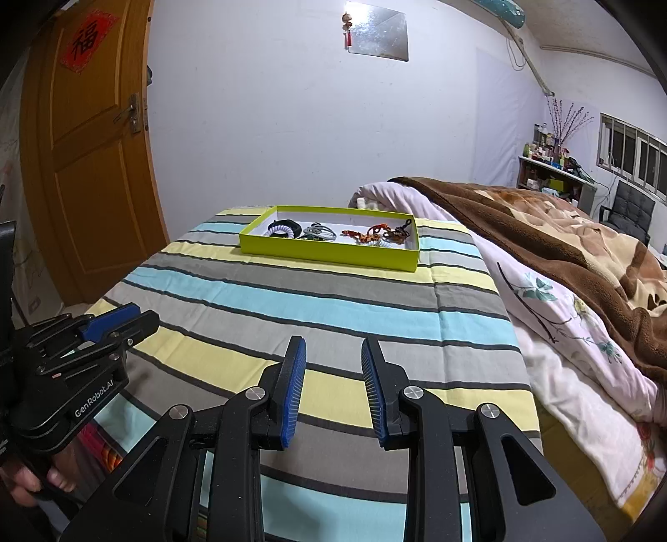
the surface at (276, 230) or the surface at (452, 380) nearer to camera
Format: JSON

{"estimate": "surface at (452, 380)"}

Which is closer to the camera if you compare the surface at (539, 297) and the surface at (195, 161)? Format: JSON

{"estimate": "surface at (539, 297)"}

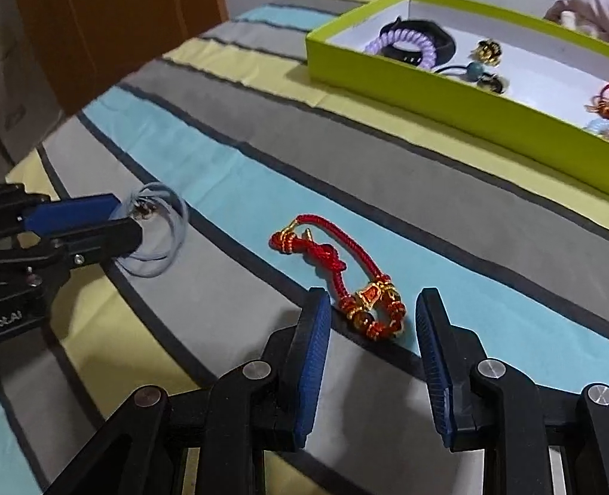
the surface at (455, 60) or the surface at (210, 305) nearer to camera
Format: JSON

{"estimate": "surface at (210, 305)"}

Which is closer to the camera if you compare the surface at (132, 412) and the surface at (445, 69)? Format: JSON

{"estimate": "surface at (132, 412)"}

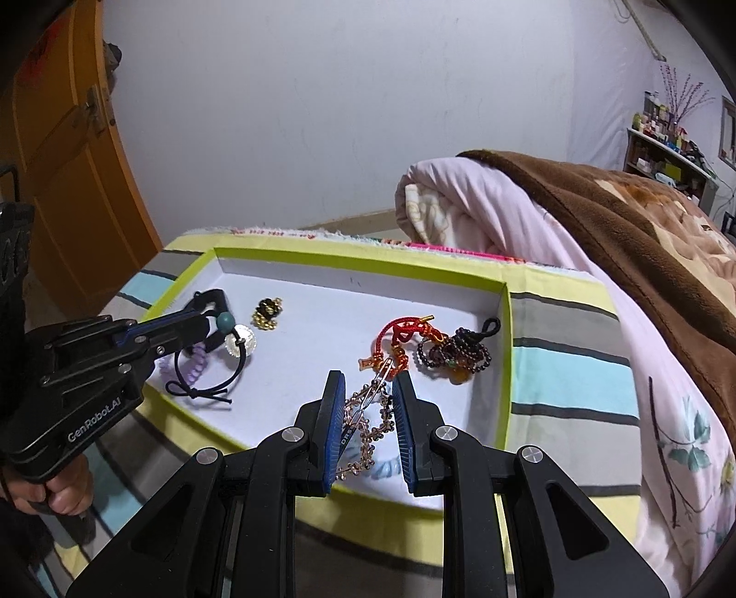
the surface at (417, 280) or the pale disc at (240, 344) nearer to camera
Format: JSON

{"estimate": "pale disc at (240, 344)"}

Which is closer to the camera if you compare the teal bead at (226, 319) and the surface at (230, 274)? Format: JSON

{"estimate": "teal bead at (226, 319)"}

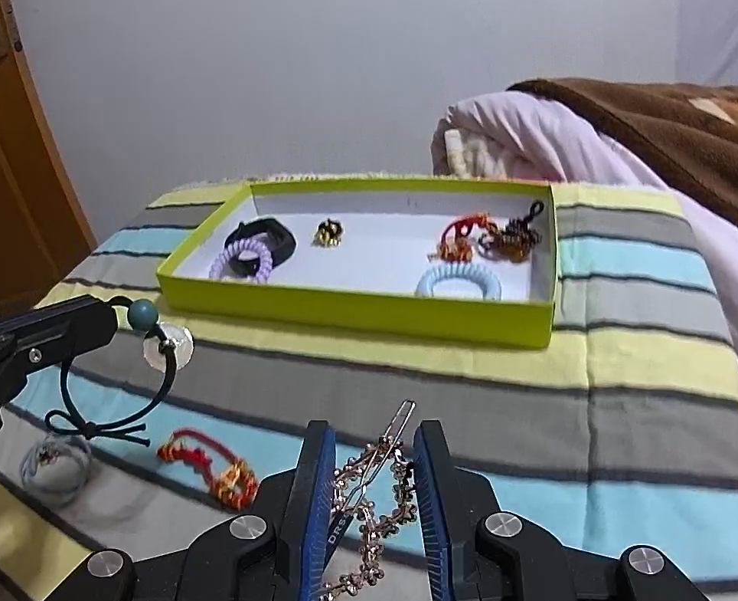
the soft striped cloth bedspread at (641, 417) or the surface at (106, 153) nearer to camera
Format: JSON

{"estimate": "soft striped cloth bedspread at (641, 417)"}

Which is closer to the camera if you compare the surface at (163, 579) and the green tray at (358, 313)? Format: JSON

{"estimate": "surface at (163, 579)"}

